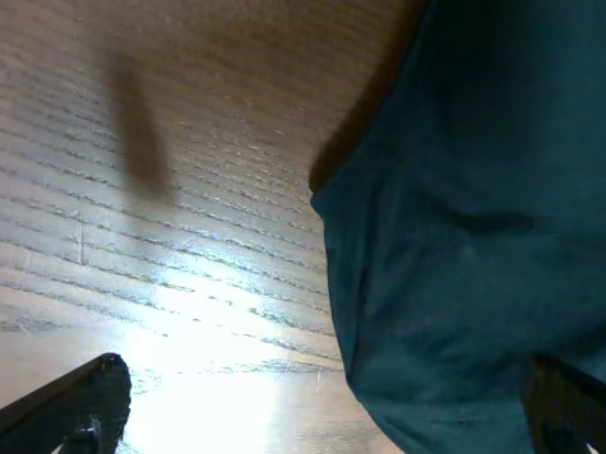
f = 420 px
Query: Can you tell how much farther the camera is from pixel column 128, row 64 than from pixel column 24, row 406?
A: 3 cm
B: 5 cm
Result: B
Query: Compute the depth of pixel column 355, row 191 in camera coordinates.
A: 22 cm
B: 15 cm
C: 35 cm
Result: B
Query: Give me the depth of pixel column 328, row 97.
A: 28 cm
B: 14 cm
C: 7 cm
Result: B
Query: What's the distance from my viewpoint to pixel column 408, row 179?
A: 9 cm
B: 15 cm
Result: B
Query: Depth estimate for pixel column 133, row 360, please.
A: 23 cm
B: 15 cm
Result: B
